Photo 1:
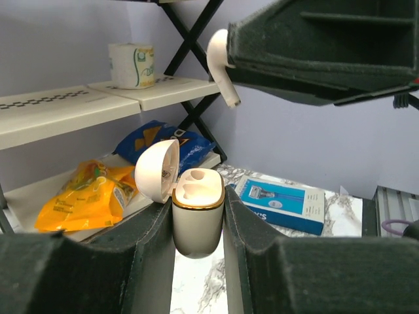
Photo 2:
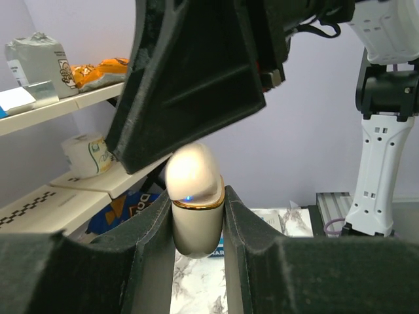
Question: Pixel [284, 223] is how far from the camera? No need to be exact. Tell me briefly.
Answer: Approximately 701 mm.

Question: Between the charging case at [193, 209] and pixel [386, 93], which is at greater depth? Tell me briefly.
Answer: Pixel [386, 93] is deeper.

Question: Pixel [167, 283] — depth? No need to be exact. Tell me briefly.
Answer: 110 mm, roughly.

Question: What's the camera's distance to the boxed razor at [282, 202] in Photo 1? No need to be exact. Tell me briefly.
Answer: The boxed razor at [282, 202] in Photo 1 sits about 534 mm away.

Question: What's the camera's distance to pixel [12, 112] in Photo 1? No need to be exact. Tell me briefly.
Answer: 426 mm.

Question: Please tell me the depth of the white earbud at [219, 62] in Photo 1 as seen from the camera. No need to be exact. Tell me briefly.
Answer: The depth is 102 mm.

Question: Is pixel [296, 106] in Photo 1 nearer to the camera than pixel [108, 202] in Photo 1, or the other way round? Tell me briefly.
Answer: It looks like pixel [108, 202] in Photo 1 is nearer.

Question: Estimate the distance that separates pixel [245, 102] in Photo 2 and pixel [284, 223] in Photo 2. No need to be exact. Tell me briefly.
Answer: Around 627 mm.

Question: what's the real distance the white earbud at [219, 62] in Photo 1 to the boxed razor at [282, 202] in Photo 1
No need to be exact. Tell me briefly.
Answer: Straight line: 473 mm.

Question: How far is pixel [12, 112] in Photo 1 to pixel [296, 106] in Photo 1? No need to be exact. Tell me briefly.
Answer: Around 583 mm, point to point.

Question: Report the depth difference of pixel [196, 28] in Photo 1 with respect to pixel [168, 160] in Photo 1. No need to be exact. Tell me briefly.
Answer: The gap is 501 mm.

